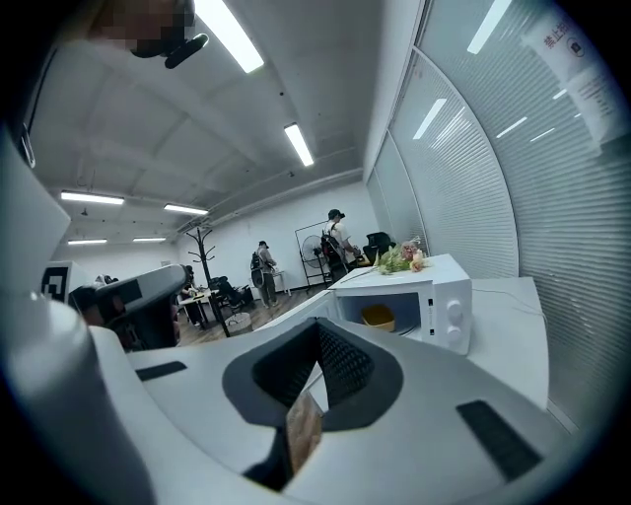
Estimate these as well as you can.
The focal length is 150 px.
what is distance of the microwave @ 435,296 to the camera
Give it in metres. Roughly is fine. 0.36 m
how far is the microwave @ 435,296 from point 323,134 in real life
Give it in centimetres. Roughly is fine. 422 cm
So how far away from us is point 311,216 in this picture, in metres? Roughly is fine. 4.55 m
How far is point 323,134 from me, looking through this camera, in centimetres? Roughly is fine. 323 cm
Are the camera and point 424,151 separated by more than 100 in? No
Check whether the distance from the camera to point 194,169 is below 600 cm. Yes
